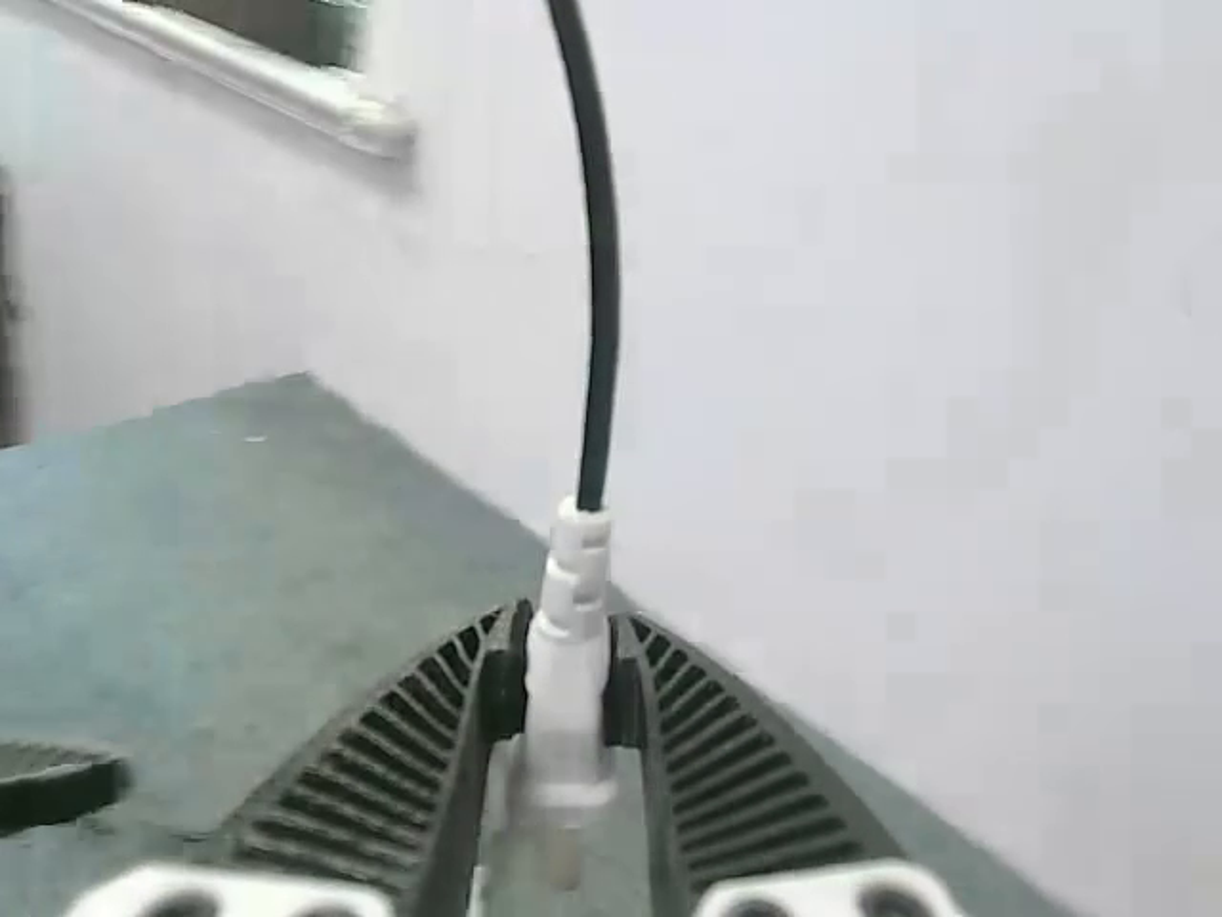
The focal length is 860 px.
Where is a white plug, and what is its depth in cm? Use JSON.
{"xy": [569, 778], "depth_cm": 11.8}
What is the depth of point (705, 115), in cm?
48.9
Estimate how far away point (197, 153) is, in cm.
78.3
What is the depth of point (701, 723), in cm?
10.1
